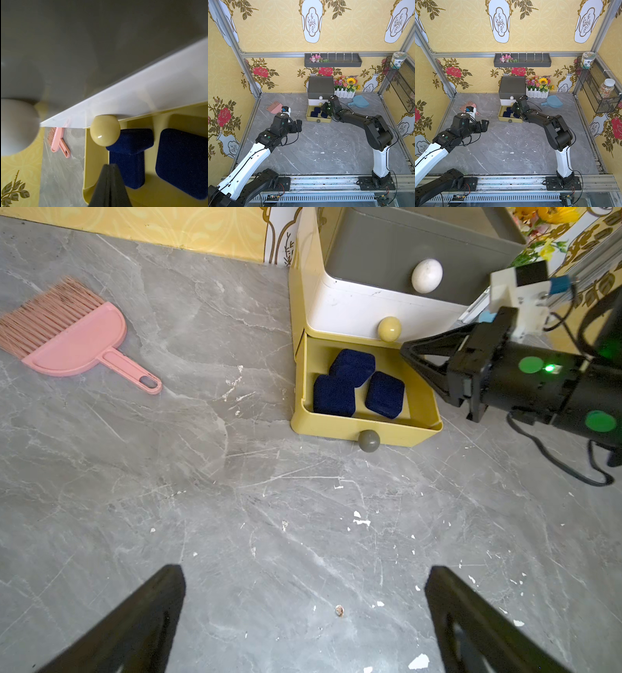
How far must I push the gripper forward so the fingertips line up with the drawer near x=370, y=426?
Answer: 24.8 centimetres
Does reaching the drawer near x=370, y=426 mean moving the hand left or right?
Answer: Right
